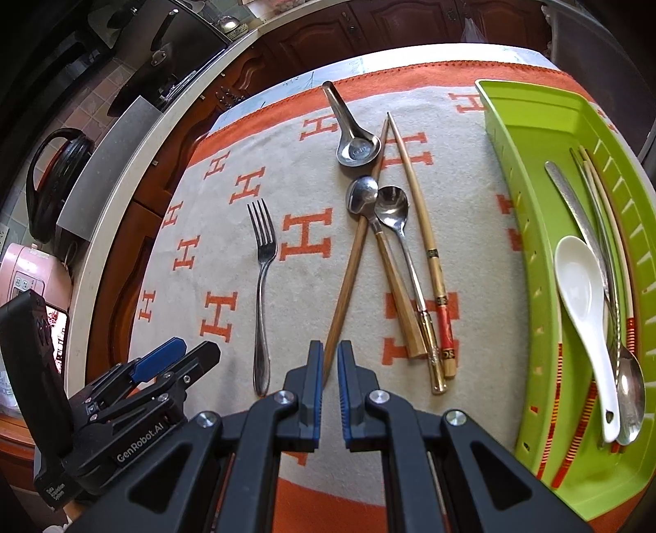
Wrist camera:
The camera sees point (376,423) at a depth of 69 mm.
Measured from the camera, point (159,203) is 418 mm away.
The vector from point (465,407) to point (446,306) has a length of 61 mm.
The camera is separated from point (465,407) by 114 mm.
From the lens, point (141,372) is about 153 mm away.
